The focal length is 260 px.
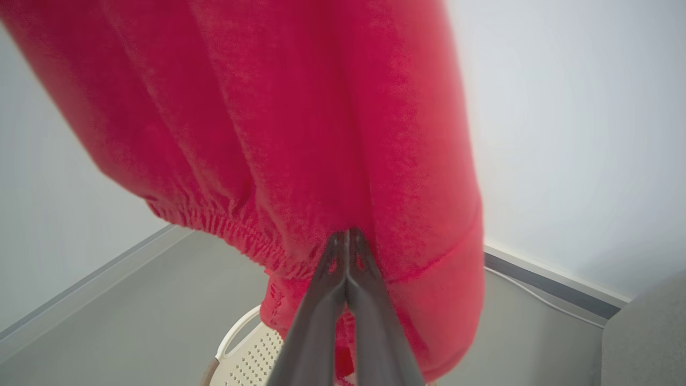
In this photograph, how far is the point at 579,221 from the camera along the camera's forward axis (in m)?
0.498

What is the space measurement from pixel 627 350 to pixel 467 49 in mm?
566

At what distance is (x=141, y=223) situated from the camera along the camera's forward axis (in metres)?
0.668

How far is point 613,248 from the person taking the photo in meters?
0.484

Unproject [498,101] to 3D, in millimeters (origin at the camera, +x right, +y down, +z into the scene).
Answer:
(289, -207, 470)

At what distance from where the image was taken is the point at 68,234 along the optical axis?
0.551 metres

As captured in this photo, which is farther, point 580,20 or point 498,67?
point 498,67

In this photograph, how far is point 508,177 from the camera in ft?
1.759

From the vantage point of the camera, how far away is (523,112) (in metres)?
0.455

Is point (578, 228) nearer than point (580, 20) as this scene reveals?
No

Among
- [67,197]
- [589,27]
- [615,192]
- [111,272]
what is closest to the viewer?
[589,27]

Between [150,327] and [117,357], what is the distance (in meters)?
0.081

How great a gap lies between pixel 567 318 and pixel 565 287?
73 millimetres

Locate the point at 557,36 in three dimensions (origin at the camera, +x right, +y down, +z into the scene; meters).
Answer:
(0.327, -0.268, 0.374)

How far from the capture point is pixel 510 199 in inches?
22.01

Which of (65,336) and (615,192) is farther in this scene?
(65,336)

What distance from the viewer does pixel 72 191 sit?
530 mm

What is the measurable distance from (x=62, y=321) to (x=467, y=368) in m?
0.937

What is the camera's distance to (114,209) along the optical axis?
609 mm

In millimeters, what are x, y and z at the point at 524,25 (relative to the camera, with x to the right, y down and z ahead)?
(287, -295, 390)

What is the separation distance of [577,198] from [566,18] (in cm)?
30.5

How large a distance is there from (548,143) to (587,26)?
0.591 ft

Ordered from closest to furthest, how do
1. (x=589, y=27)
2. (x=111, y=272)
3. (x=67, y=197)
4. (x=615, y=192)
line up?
1. (x=589, y=27)
2. (x=615, y=192)
3. (x=67, y=197)
4. (x=111, y=272)
